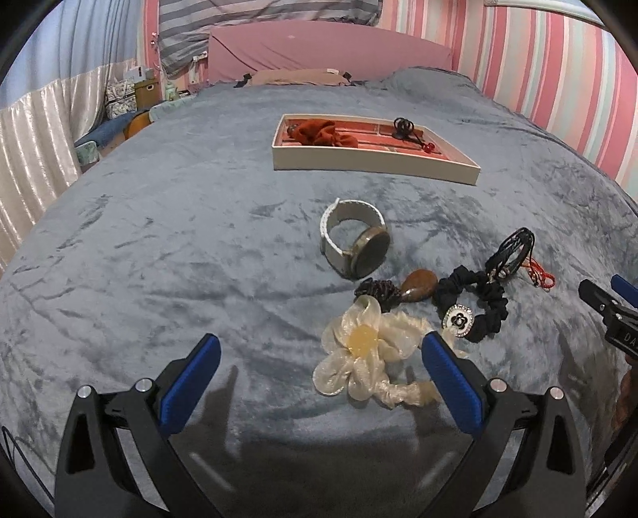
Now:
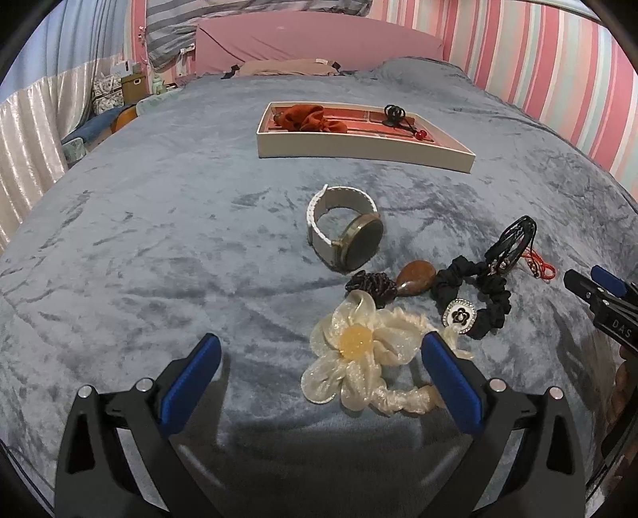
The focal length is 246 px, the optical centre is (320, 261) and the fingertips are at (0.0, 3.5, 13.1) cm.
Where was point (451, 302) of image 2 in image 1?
[450, 307]
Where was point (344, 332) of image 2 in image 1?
[353, 332]
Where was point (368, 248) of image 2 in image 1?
[375, 258]
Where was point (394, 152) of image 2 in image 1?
[403, 166]
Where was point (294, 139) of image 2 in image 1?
[308, 153]
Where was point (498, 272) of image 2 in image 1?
[497, 281]
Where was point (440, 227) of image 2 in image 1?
[443, 239]
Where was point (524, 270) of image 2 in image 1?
[524, 279]
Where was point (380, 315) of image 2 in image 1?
[385, 318]
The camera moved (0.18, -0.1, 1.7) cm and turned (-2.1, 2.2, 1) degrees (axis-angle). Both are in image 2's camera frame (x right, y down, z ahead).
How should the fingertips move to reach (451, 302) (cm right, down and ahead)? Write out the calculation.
Match in image 1: (450, 307)
Lens distortion: too large to triangulate
Depth ≈ 14.4 cm
Right of the camera ≈ 8.6 cm
Down from the camera ≈ 2.7 cm
Offset = (right, down, depth) - fingertips = (8.6, 2.7, 14.4) - (0.0, 3.5, 13.1) = (8.6, -0.8, 1.3) cm
Would closing now pinch that exact spot? no
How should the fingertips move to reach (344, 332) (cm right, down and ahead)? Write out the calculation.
Match in image 1: (353, 332)
Lens distortion: too large to triangulate
Depth ≈ 11.9 cm
Right of the camera ≈ 1.2 cm
Down from the camera ≈ 3.6 cm
Offset = (right, down, depth) - fingertips = (1.2, 3.6, 11.9) - (0.0, 3.5, 13.1) = (1.2, 0.1, -1.2) cm
Would closing now pinch that exact spot? yes
